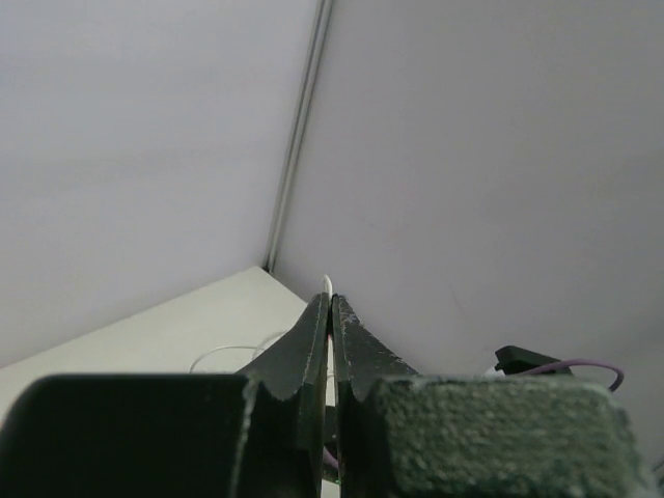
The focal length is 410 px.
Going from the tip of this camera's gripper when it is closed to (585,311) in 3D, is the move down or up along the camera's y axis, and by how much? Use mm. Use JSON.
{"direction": "down", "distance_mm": 91}

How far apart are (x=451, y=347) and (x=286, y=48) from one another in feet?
2.578

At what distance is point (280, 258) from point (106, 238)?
54.3 cm

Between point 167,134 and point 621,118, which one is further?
point 167,134

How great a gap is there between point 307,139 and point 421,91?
13.16 inches

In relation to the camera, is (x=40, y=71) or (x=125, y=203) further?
(x=125, y=203)

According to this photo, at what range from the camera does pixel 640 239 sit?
27.23 inches

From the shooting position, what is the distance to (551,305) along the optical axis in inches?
31.99

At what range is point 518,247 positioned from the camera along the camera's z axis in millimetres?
820

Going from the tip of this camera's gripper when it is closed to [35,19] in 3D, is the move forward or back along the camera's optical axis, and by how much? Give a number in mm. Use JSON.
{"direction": "forward", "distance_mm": 389}

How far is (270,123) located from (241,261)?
1.331ft

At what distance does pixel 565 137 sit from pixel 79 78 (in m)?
0.807

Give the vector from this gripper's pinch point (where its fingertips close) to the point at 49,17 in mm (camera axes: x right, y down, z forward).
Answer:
(-386, -340, 398)

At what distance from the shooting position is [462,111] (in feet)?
2.662

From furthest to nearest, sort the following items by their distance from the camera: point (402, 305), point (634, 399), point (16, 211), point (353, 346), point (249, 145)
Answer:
point (402, 305) > point (249, 145) > point (634, 399) > point (16, 211) > point (353, 346)

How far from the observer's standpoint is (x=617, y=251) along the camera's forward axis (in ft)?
2.353

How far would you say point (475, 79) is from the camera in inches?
30.66

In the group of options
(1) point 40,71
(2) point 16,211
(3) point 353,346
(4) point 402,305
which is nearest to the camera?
(3) point 353,346

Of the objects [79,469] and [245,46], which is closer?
[79,469]

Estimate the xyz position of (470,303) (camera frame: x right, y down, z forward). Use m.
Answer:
(0.306, 0.108, 0.917)

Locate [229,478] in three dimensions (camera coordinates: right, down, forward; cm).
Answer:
(-0.8, 1.6, 2.9)

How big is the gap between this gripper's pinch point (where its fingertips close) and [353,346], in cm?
5.5

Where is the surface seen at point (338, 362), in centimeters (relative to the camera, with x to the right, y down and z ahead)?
(0.1, 2.3, 8.8)

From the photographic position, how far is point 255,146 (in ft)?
3.215

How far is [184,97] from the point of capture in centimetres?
76.2

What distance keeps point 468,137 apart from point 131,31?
2.060ft

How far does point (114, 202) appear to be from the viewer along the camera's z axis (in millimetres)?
766
